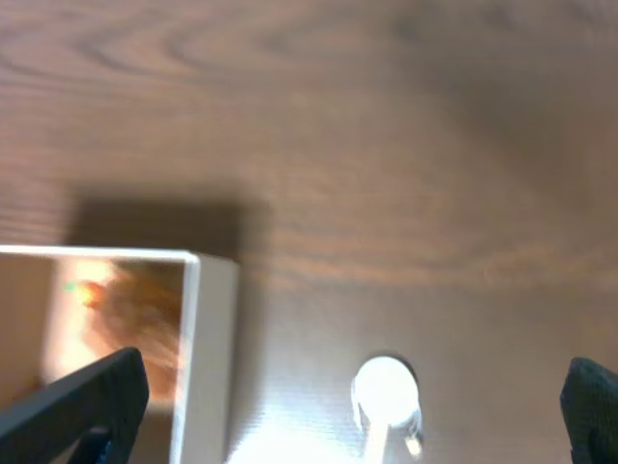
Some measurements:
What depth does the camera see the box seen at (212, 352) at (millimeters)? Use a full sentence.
The distance from the camera to the box seen at (212, 352) is 371 millimeters.
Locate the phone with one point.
I can't find the phone in this picture.
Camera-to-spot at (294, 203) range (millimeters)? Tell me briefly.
The camera depth at the spot at (294, 203) is 418 millimeters.
